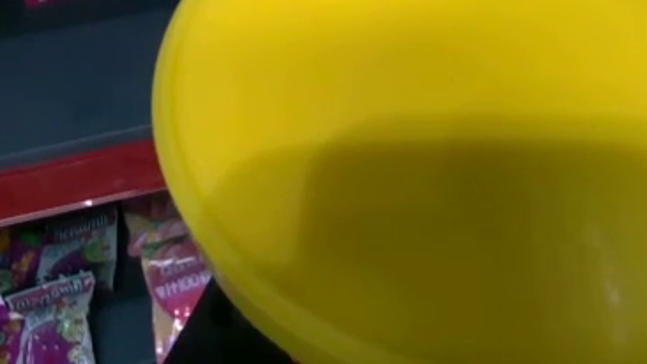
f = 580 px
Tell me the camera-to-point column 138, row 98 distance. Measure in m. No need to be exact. 0.43m
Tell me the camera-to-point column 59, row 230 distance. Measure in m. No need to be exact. 0.86m
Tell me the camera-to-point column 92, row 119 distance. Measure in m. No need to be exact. 0.42m
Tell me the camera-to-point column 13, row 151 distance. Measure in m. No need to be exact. 0.42m
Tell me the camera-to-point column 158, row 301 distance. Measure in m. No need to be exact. 0.77m
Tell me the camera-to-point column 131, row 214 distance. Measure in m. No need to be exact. 0.86m
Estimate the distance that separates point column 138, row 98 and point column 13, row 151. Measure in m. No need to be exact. 0.09m
